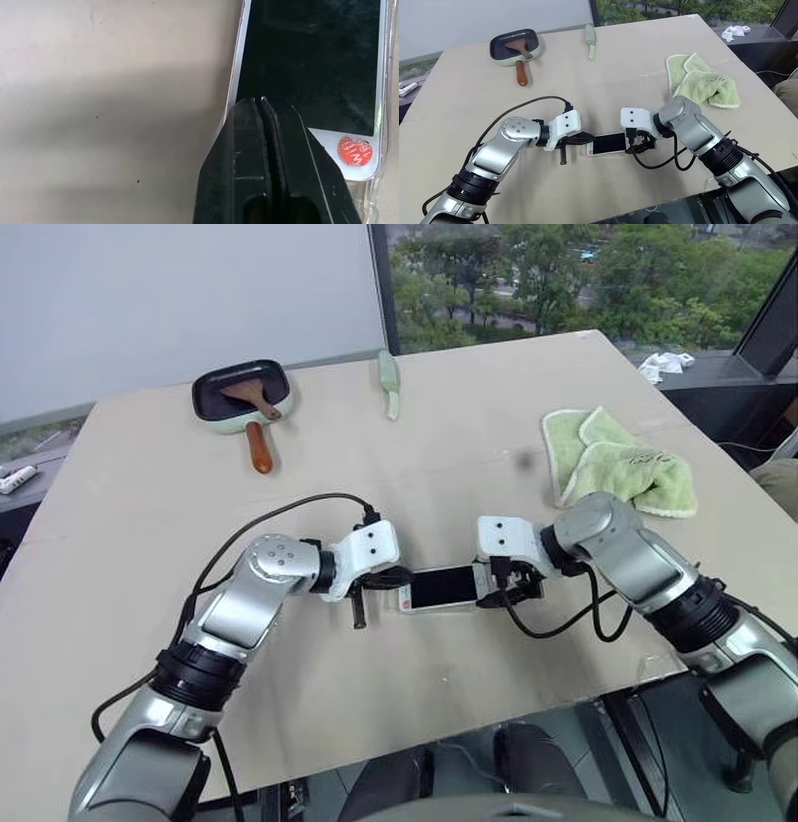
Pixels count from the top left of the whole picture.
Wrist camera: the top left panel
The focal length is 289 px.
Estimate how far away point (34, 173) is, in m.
0.108
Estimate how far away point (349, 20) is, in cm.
10.9
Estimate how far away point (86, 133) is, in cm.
11.2
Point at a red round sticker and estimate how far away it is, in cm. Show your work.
Position in the image: (354, 151)
Edges: (338, 148), (371, 156)
Apparent size = √((371 - 338)² + (156 - 148)²) = 34 px
Actual size ≈ 1.1 cm
Distance = focal length · actual size / apparent size = 289 · 1.1 / 34 = 9.4 cm
